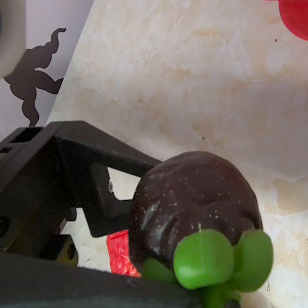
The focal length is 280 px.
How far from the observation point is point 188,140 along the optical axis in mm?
327

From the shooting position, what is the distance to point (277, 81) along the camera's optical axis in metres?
0.255

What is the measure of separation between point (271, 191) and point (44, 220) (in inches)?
6.92

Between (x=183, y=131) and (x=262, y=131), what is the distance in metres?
0.105

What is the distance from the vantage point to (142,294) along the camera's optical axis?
95 millimetres

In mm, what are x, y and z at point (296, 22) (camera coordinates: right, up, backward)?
(110, 95, -202)

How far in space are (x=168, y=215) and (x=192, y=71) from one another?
0.894 ft

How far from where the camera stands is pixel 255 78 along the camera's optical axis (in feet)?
0.903

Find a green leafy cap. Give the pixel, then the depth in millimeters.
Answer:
[204,260], 92 millimeters

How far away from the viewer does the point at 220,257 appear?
3.62 inches

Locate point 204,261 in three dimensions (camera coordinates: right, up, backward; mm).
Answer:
(17, -33, -92)

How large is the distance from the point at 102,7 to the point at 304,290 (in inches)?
22.62

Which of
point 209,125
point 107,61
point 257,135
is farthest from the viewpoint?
point 107,61

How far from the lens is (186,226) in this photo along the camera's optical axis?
0.102 metres

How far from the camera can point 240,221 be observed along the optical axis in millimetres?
105

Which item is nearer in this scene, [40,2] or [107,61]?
[107,61]

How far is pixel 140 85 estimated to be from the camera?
42.7cm

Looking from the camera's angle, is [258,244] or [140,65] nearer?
[258,244]
